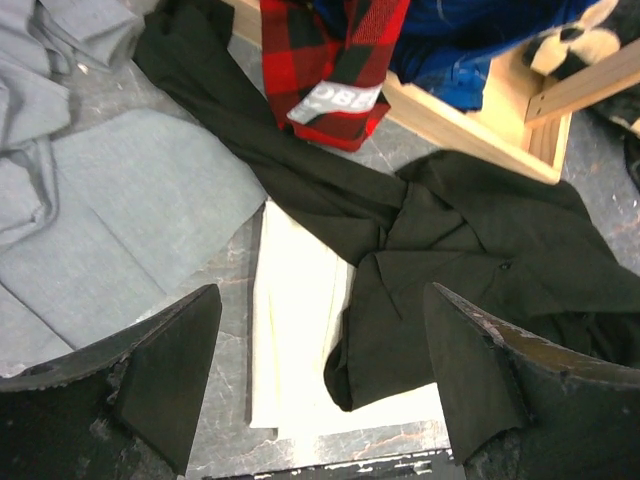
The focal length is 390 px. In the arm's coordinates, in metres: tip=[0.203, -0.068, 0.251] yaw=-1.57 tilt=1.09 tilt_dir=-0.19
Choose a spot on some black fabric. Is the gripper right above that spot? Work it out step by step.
Black fabric: at (458, 222)
Where the gripper would land: (237, 303)
Gap right in the image: about 0.222 m
Gap up in the image: about 0.083 m
Image right, in the arm's axes = (cos(yaw), sin(yaw)) = (cos(-1.57), sin(-1.57)) = (0.001, -1.000)
Image up, in the arm's axes = (-sin(yaw), cos(yaw)) = (1.000, 0.001)
Move = gap right * image right + gap up * image up = 0.222 * (0.001, -1.000) + 0.083 * (1.000, 0.001) = (0.083, -0.222) m
Target = tip + move = (0.203, -0.068) + (0.083, -0.222) = (0.286, -0.290) m
Length of the move = sqrt(0.083^2 + (-0.222)^2) = 0.237 m
Lined up (within 0.02 m)? 0.237 >= 0.02, so no
